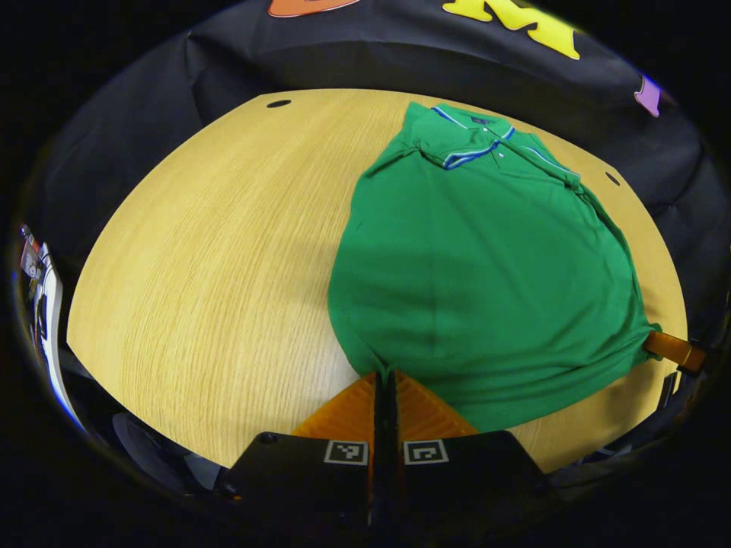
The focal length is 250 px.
Query: The wooden table located at 205,251 vs the point at 463,412, which is nearer the lens?
Result: the point at 463,412
Query: How far from the camera would you say the point at 182,242 is?
Result: 19 cm
Query: Give me the direct distance from the wooden table located at 205,251 to the green polo shirt located at 480,258.
Result: 23 cm
Query: Need depth of the green polo shirt located at 480,258 from the camera.
Result: 18 cm
